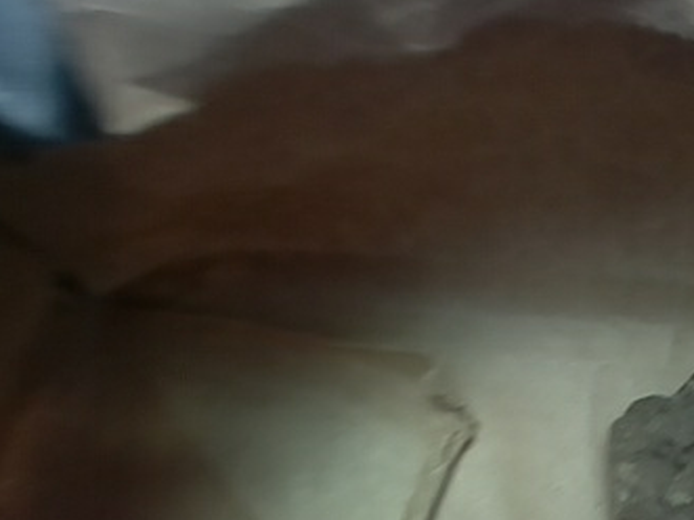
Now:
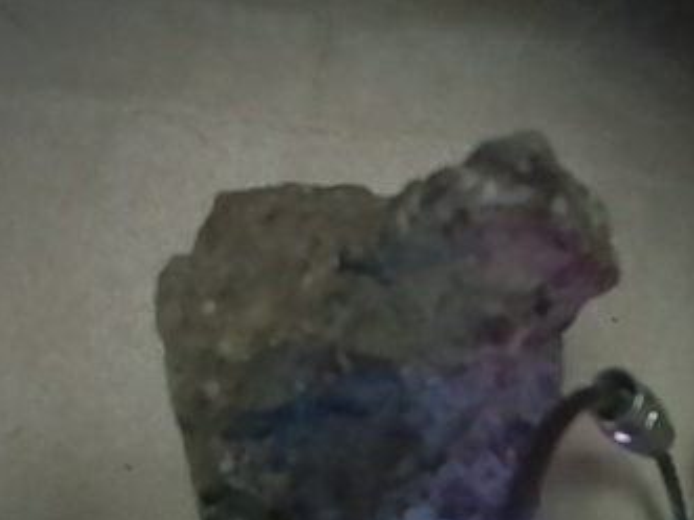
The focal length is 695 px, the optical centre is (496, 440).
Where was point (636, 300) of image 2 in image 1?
out of view
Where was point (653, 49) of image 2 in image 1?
out of view
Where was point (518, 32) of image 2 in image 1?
out of view
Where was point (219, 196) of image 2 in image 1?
[638, 400]
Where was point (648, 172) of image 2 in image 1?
out of view
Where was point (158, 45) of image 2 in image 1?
[613, 340]
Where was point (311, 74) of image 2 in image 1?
[670, 350]
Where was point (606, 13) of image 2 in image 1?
out of view
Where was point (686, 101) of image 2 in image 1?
out of view
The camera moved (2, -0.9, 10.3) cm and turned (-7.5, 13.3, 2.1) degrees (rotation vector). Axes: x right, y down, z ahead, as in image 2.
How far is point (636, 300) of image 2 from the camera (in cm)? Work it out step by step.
Same point in image 1: out of view, so can't triangulate
Depth by eye: about 7.5 cm
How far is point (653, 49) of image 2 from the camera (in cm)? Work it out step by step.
Same point in image 1: out of view, so can't triangulate
Depth by eye: about 7.2 cm
